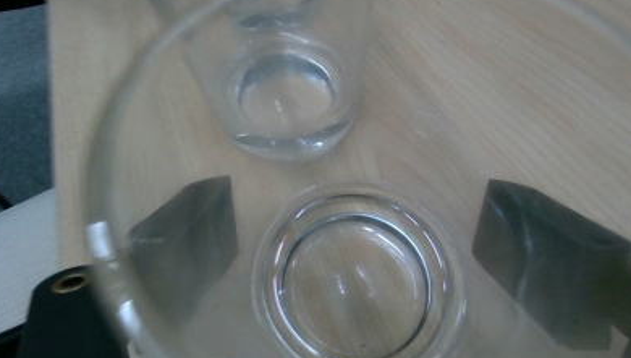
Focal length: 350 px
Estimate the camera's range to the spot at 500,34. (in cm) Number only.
17.7
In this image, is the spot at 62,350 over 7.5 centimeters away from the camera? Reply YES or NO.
NO
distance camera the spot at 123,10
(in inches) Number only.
7.8
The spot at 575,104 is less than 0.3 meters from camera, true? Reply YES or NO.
YES
